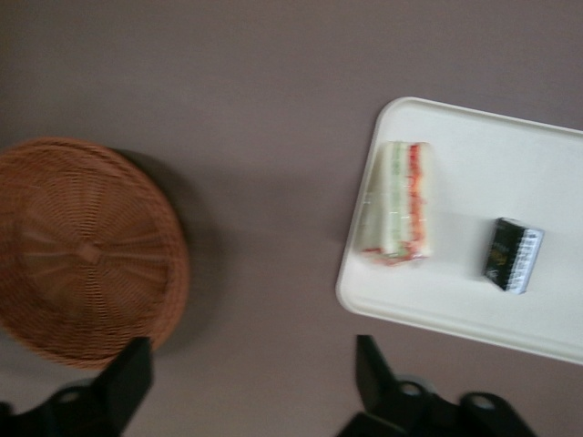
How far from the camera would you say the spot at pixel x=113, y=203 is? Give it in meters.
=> 0.454 m
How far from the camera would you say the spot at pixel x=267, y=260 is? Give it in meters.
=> 0.461 m
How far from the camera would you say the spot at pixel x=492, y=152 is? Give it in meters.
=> 0.405 m
